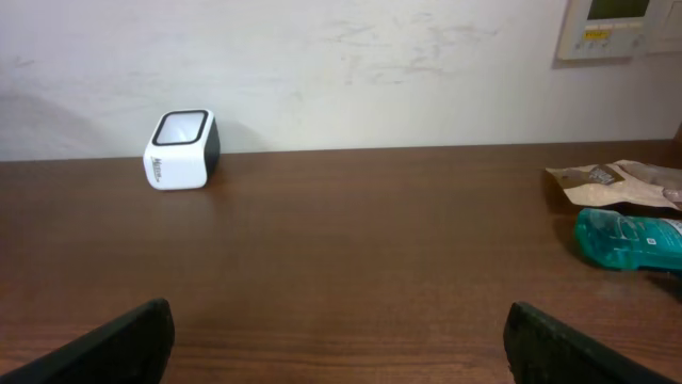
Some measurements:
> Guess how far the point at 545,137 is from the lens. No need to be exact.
I'd estimate 62 cm.
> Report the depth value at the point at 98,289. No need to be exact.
It's about 35 cm away.
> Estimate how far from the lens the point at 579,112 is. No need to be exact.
Roughly 59 cm.
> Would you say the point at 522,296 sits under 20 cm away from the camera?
no
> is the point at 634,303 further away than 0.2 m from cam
yes
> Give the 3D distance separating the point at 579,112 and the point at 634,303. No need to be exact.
40 cm
